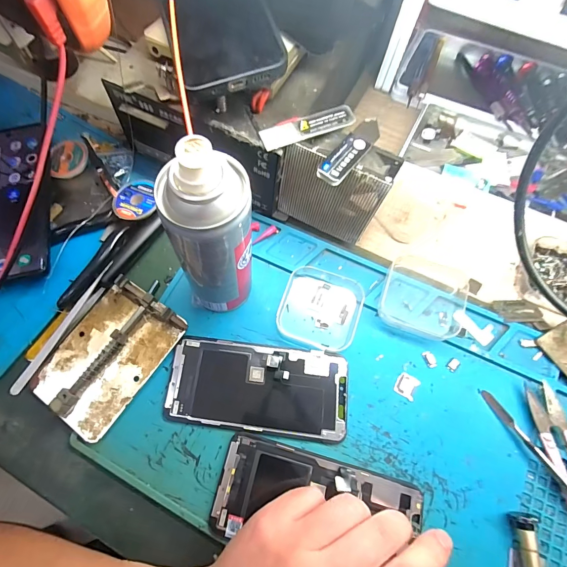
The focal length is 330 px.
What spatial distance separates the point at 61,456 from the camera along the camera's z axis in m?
0.23

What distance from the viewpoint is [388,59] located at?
1.228 ft

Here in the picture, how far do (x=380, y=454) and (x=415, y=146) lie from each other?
0.30 metres

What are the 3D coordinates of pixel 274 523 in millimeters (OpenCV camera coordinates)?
(-6, 143, 190)

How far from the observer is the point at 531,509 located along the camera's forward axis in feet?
0.81

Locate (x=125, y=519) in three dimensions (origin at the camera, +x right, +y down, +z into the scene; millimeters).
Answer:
(-112, 168, 215)

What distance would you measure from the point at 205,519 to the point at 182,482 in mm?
29

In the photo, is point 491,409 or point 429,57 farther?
point 429,57

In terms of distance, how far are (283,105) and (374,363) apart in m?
0.21

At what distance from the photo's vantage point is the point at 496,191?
359mm

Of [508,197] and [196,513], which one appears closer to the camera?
[196,513]

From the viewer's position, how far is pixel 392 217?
1.114ft

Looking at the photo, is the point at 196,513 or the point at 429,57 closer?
the point at 196,513

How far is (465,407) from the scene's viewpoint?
0.885 feet

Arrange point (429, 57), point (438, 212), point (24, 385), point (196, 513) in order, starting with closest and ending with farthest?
1. point (196, 513)
2. point (24, 385)
3. point (438, 212)
4. point (429, 57)

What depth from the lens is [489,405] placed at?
0.892 feet

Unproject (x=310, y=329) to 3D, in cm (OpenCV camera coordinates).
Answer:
(2.1, 4.0, 28.3)

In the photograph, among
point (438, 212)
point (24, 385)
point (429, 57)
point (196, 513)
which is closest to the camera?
point (196, 513)

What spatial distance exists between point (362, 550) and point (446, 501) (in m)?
0.10

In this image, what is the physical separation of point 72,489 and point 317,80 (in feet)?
1.19

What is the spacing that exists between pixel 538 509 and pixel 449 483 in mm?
60

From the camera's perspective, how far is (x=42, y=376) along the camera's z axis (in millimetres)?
246

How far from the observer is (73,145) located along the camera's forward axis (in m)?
0.32
